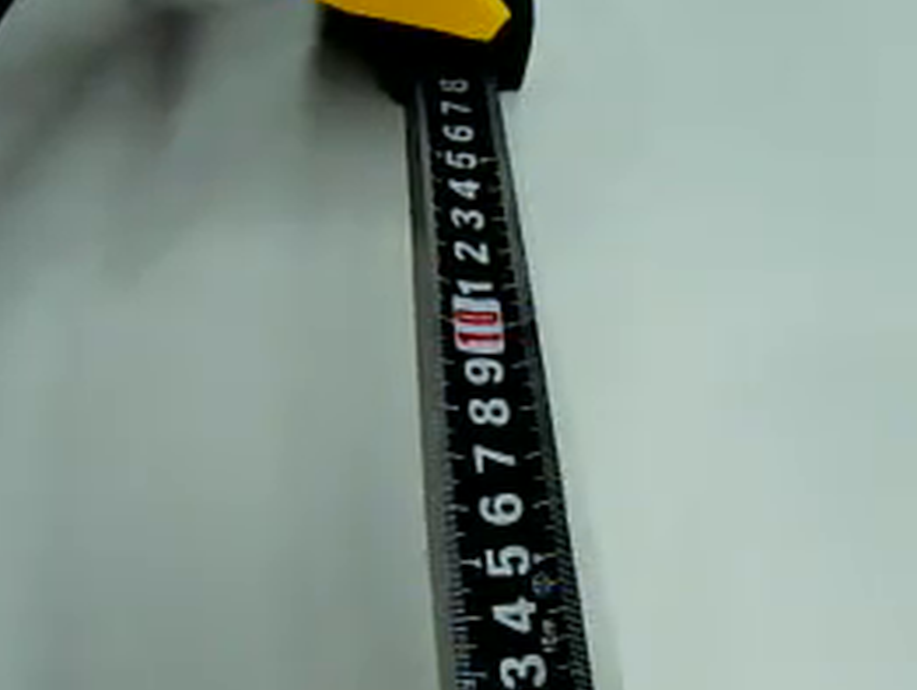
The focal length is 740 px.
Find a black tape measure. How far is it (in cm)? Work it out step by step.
Position in the image: (505, 572)
Endpoints: (430, 475), (555, 458)
Span in the image = √((555 - 430)² + (475 - 458)²) = 126 px
True span ≈ 2.2 cm
Distance from the camera = focal length × true span / span in the image = 740 × 2.2 / 126 = 12.9 cm
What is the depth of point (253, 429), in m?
0.162
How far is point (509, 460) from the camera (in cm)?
13.2
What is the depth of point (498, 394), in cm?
13.7
